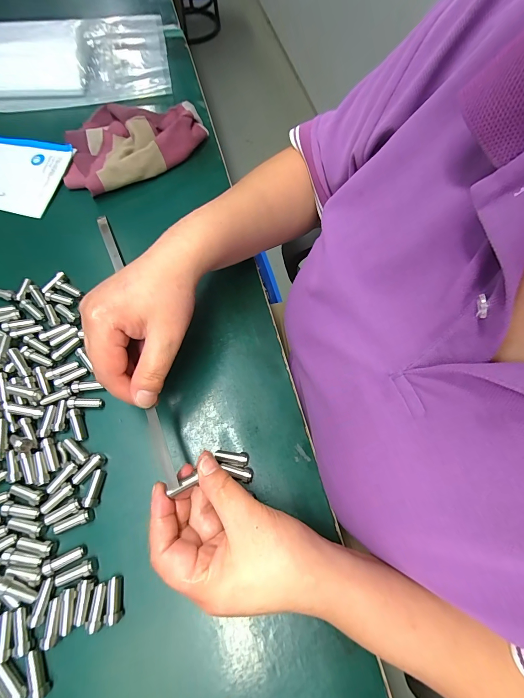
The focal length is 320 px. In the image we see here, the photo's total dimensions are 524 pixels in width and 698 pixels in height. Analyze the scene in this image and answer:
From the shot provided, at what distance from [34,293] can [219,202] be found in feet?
0.664

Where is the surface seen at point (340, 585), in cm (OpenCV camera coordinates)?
(4.6, 13.8, 18.9)

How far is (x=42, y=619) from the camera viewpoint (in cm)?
21.9

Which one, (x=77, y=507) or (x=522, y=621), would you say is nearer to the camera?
(x=522, y=621)

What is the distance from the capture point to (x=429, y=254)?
18.7 cm

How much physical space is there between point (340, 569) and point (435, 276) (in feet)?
0.593

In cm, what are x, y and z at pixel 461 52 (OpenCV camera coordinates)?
(10.6, -15.8, 17.2)

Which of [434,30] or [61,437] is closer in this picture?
[434,30]

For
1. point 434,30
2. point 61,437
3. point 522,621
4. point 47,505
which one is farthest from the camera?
point 61,437

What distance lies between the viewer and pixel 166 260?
9.08 inches

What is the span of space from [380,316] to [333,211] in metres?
0.089

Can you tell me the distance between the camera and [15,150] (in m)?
0.399

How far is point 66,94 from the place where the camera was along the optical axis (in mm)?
444

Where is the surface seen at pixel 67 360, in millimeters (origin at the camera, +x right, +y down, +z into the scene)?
(-177, 10, 296)

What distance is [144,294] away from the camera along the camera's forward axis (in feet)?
0.704

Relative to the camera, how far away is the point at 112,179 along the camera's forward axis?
36.5 cm

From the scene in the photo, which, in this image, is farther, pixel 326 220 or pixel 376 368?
pixel 326 220

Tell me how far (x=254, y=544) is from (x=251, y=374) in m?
0.140

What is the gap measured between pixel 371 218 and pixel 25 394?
30.3 centimetres

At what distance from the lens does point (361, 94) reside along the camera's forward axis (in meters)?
0.248

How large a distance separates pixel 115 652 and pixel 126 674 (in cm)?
1.5

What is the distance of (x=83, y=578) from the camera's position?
22.8 centimetres

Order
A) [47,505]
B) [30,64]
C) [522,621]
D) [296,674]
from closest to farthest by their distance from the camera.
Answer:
[522,621], [296,674], [47,505], [30,64]
